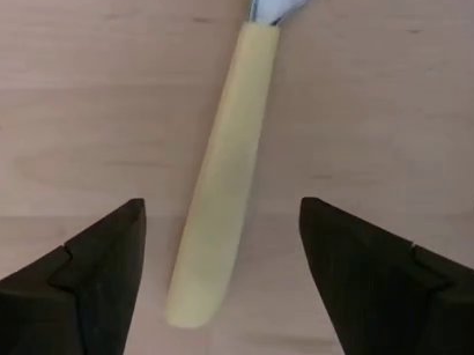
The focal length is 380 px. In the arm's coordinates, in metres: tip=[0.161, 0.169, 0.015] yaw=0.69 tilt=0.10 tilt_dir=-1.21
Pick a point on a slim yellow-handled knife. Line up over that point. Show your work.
Slim yellow-handled knife: at (221, 175)
Spot straight below the gripper: (218, 176)
Error right in the picture ≈ 0.001 m
Error up in the picture ≈ 0.000 m
Picture right, in the arm's axes = (cos(yaw), sin(yaw)) = (cos(0.69), sin(0.69)) = (0.771, 0.637)
Picture up, in the arm's axes = (-sin(yaw), cos(yaw)) = (-0.637, 0.771)
Move = error right × picture right + error up × picture up = 0.001 × (0.771, 0.637) + 0.000 × (-0.637, 0.771) = (0.001, 0.001) m
New position = tip + move = (0.161, 0.169) + (0.001, 0.001) = (0.162, 0.170) m
Length of the move = √(0.001² + 0.001²) = 0.001 m
Already lined up (within 0.02 m)? 0.001 < 0.02, so yes
